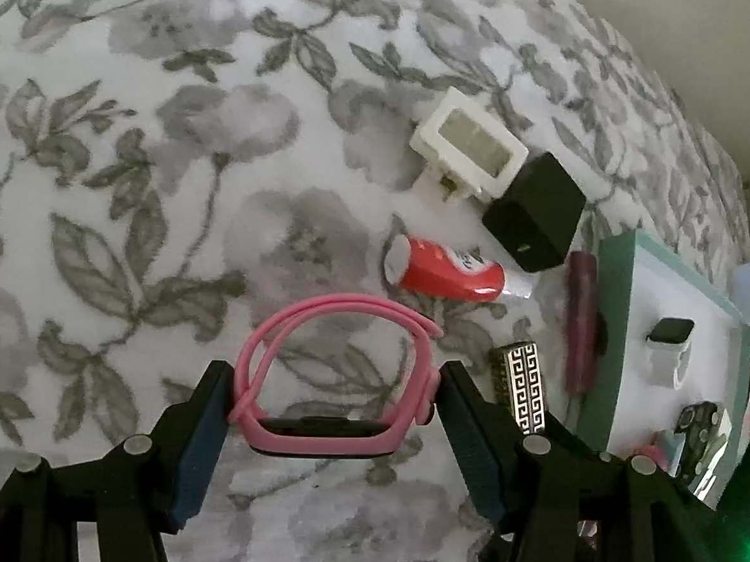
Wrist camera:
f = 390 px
**Does moving the floral cloth @ (119,116) to where the pink watch is mean moving it farther from the camera or closer to the camera?
A) farther B) closer**
B

**Tell me whether the floral cloth @ (119,116) needs to go down or up in the image to reach the pink watch.
A) up B) down**
B

**Does the pink watch measure wider than 10 centimetres?
A) Yes B) No**
B

**in the image, relative to the pink watch, is the floral cloth @ (119,116) left or right?
A) right B) left**
B

